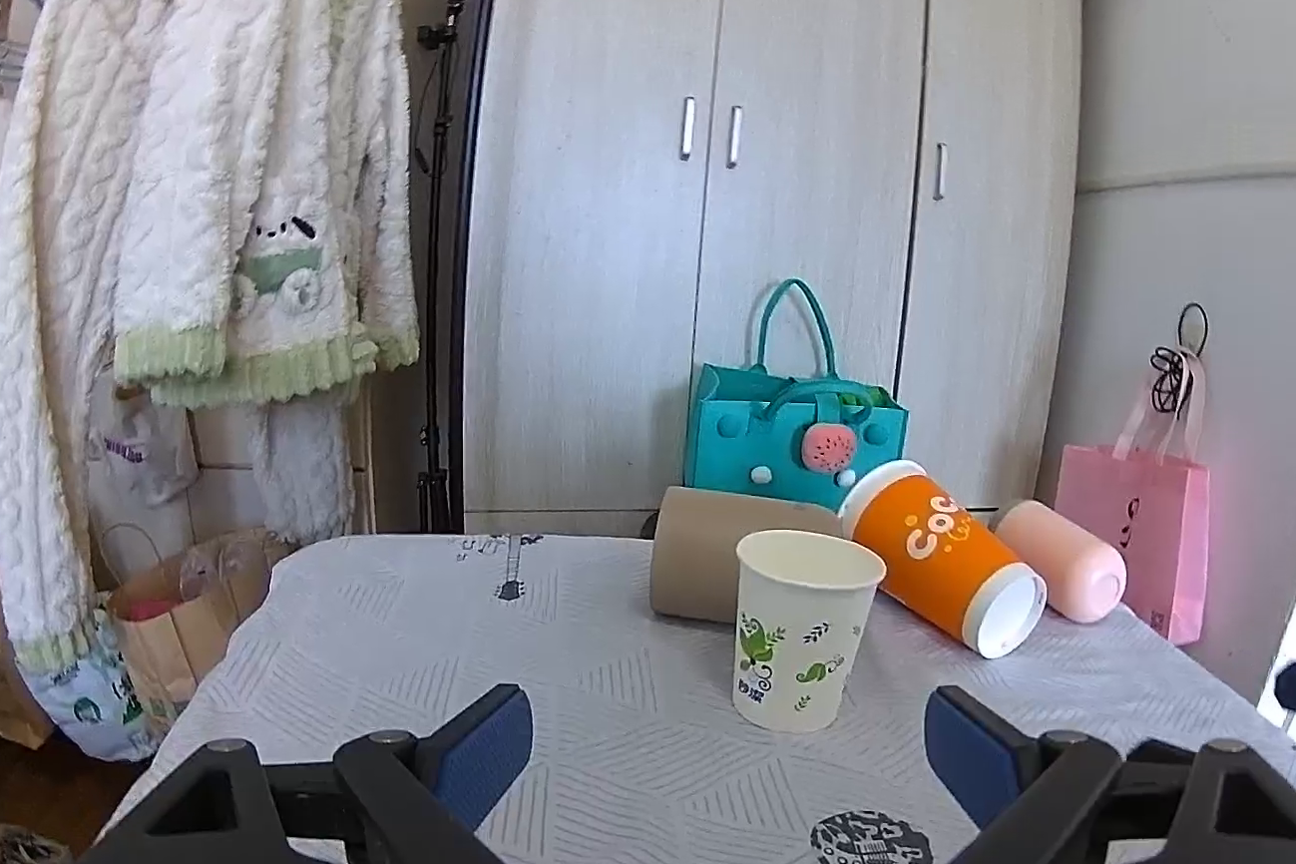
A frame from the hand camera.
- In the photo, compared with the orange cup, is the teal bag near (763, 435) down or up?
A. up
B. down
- A. up
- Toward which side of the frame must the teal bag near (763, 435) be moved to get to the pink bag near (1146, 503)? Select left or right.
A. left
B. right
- B. right
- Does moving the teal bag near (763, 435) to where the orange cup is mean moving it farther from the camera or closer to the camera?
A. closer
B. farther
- A. closer
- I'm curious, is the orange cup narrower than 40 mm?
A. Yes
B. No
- B. No
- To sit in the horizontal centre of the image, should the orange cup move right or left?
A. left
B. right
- A. left
